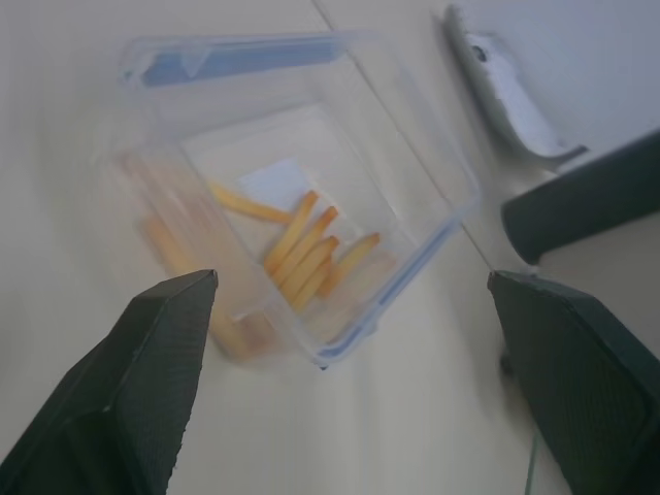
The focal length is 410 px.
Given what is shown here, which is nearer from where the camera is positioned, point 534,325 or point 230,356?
point 534,325

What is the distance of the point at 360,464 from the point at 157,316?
0.165 m

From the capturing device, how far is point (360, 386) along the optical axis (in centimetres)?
21.3

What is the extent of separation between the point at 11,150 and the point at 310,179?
147 millimetres

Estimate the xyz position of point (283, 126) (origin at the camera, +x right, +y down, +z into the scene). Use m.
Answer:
(-0.029, -0.076, 0.253)

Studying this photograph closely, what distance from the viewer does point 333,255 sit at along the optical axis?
9.25 inches

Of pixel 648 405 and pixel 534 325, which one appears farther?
pixel 534 325

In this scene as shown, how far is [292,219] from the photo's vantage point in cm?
22.5

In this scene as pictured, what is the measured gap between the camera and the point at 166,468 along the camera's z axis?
69mm

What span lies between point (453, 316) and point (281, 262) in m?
0.141

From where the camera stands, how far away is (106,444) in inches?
2.23

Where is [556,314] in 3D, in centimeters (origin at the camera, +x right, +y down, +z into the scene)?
(4.1, 1.2, 7.4)

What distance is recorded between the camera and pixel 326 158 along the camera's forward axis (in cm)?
26.7

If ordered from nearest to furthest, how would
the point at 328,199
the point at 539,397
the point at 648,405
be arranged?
the point at 648,405
the point at 539,397
the point at 328,199

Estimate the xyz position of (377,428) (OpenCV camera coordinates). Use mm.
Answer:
(25, 94, 212)

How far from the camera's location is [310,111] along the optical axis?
274 millimetres

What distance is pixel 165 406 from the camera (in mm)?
70

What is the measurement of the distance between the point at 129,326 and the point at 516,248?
385 millimetres

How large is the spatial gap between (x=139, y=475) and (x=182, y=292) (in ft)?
0.105

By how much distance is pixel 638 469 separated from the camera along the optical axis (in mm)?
59

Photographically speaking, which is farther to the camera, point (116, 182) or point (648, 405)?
point (116, 182)

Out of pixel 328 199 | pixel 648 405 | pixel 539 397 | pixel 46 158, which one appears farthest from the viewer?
pixel 328 199

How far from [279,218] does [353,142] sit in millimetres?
98
